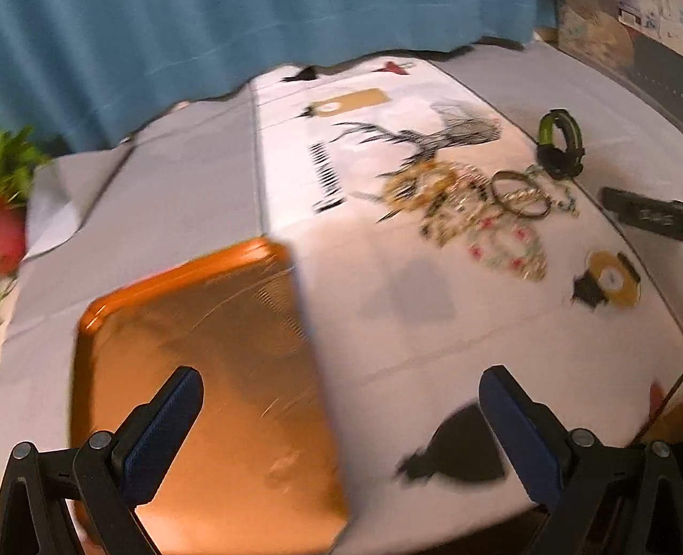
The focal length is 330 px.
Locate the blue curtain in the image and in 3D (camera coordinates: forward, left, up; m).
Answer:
(236, 5), at (0.399, 0.179, 0.462)

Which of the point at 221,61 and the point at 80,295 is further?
the point at 221,61

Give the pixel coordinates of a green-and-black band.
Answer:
(559, 144)

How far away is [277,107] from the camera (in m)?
0.465

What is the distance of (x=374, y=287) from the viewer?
0.813 feet

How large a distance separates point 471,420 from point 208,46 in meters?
0.610

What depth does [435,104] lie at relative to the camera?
0.389 meters

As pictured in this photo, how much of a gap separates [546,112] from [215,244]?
0.453 metres

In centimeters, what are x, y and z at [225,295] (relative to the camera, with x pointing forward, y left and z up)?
(27.3, 10.0, -1.5)

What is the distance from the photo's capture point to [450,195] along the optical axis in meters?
0.285

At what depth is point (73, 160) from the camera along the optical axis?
0.386 meters

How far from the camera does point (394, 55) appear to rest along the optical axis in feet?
1.695

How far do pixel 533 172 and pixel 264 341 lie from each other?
304 millimetres

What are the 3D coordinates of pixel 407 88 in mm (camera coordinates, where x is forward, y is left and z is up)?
(428, -98, 281)

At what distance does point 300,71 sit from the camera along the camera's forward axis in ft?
1.744

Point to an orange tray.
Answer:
(204, 390)

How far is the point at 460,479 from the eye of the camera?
0.161 m

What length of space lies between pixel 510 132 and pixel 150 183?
1.629 ft

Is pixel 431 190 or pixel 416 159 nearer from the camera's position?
pixel 431 190

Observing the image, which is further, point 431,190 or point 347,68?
point 347,68

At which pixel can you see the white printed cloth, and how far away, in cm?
[395,294], 24.1 cm
